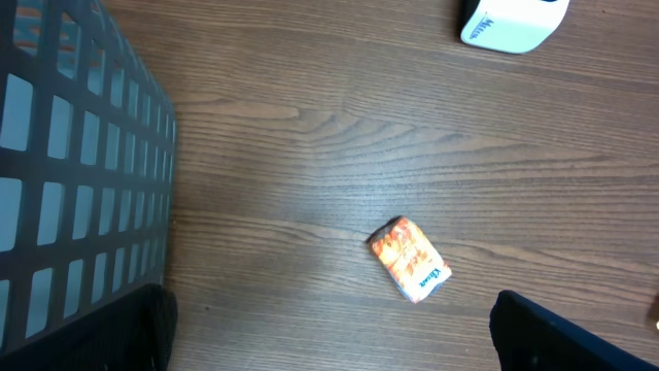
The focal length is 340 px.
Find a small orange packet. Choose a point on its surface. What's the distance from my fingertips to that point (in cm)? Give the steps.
Where the fingertips would meet: pixel (327, 305), depth ≈ 9.5 cm
Small orange packet: pixel (406, 253), depth ≈ 33.7 cm
Forward = object depth - fingertip depth = 33.7 - 9.5 = 24.2 cm
Right of the fingertips ≈ 7.7 cm
Down from the fingertips ≈ 3.3 cm
Straight-line distance = sqrt(forward^2 + right^2 + down^2) = sqrt(24.2^2 + 7.7^2 + 3.3^2) = 25.6 cm
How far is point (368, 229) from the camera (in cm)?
36.3
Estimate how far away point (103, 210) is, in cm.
18.4
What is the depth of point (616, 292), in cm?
38.4
